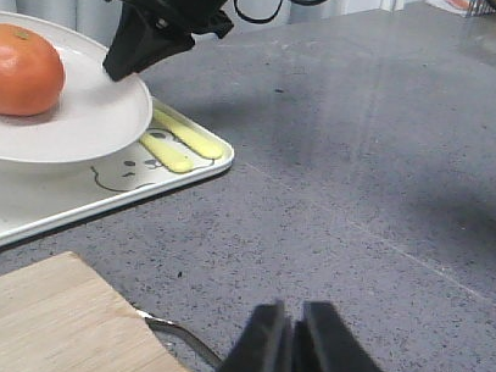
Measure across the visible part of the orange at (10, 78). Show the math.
Physical span: about 6.6 cm
Endpoints: (10, 25), (10, 115)
Span in the image = 115 - 25 = 90 px
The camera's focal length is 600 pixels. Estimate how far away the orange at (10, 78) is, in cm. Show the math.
Depth = focal length * physical span / span in the image = 600 * 6.6 / 90 = 44.0 cm
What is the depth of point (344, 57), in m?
0.89
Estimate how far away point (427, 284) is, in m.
0.45
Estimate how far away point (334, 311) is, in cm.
11.8
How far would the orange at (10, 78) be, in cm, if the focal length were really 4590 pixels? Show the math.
Depth = focal length * physical span / span in the image = 4590 * 6.6 / 90 = 336.6 cm
